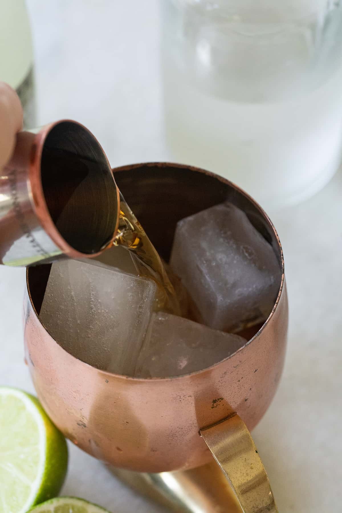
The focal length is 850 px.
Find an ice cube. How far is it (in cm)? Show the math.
Pixel: (225, 268)
Edge pixels: (201, 211), (251, 323)
Apparent span = √((251 - 201)² + (323 - 211)²) = 123 px
Actual span ≈ 4.0 cm
Depth = focal length × actual span / apparent span = 850 × 4.0 / 123 = 27.6 cm
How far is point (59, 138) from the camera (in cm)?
21.8
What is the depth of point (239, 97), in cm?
36.0
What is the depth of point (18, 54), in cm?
34.1
